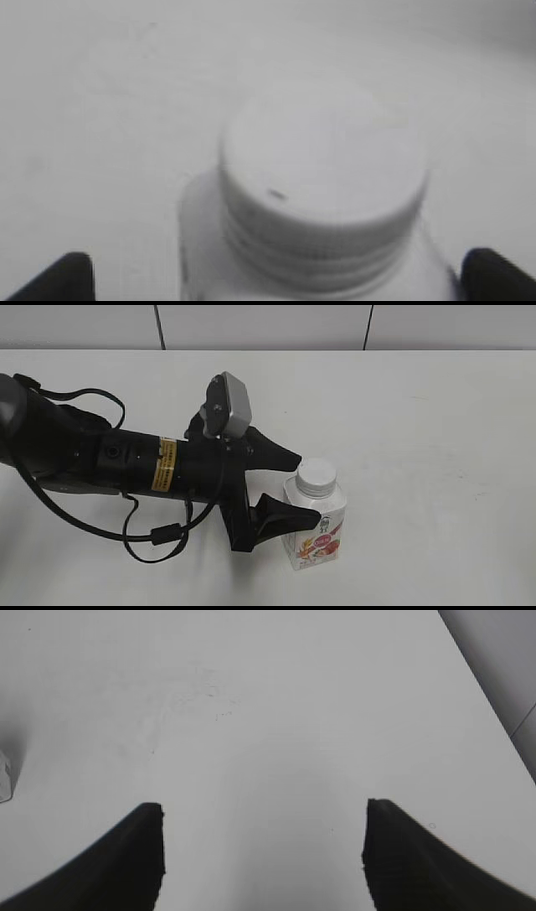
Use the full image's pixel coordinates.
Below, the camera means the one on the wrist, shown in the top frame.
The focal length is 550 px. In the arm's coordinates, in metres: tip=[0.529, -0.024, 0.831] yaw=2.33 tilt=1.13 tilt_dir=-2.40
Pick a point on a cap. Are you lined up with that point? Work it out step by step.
Cap: pixel (322, 172)
Spot straight below the gripper: (276, 292)
Offset right in the picture ≈ 0.006 m
Offset up in the picture ≈ 0.006 m
Picture right, in the arm's axes = (cos(yaw), sin(yaw)) = (cos(2.33), sin(2.33)) = (-0.688, 0.725)
Picture up, in the arm's axes = (-sin(yaw), cos(yaw)) = (-0.725, -0.688)
Move = offset right * picture right + offset up * picture up = 0.006 * (-0.688, 0.725) + 0.006 * (-0.725, -0.688) = (-0.008, 0.000) m
New position = tip + move = (0.529, -0.024) + (-0.008, 0.000) = (0.521, -0.024) m
Length of the move = sqrt((-0.008)^2 + 0.000^2) = 0.008 m
Lined up (within 0.02 m)? 0.008 < 0.02, so yes
